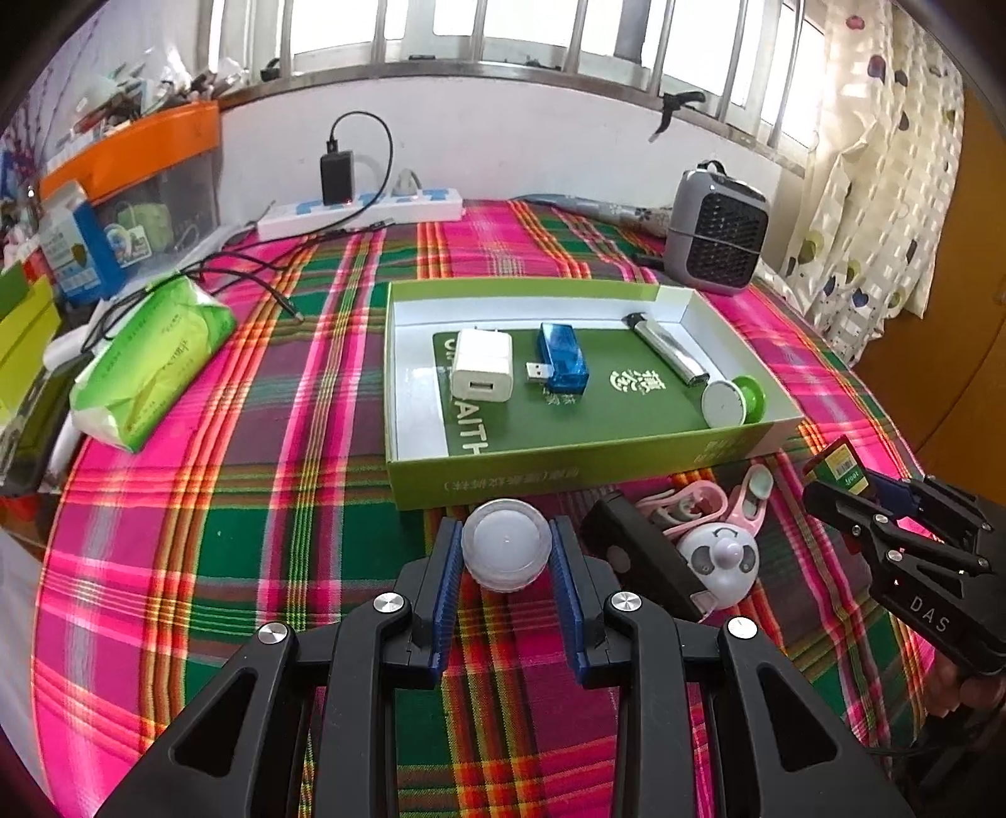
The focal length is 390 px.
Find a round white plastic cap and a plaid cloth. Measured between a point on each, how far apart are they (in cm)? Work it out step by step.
Round white plastic cap: pixel (504, 538), depth: about 11.4 cm
Plaid cloth: pixel (253, 512), depth: about 15.4 cm
Gap in the image plane: about 12.0 cm
Depth gap = 15.4 - 11.4 = 4.0 cm
Distance = sqrt(gap in the image plane^2 + depth gap^2) = sqrt(12.0^2 + 4.0^2) = 12.6 cm
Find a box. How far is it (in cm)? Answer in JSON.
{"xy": [637, 424], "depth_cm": 21.6}
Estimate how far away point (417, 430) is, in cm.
19.5
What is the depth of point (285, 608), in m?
0.13
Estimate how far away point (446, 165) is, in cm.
46.8
